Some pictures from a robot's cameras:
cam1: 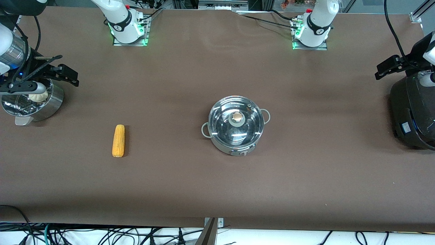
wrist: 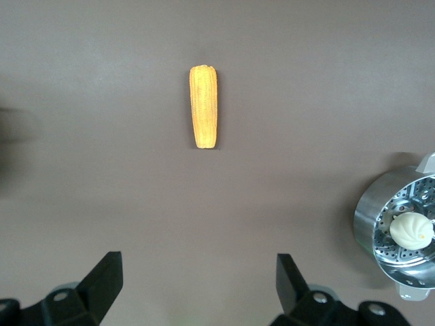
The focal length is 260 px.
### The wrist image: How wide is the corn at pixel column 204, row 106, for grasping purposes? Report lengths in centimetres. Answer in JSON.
{"answer_cm": 4.9}

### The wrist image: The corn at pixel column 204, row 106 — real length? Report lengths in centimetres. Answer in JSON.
{"answer_cm": 15.4}

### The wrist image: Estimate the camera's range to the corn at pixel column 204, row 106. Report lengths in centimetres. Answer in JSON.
{"answer_cm": 48.6}

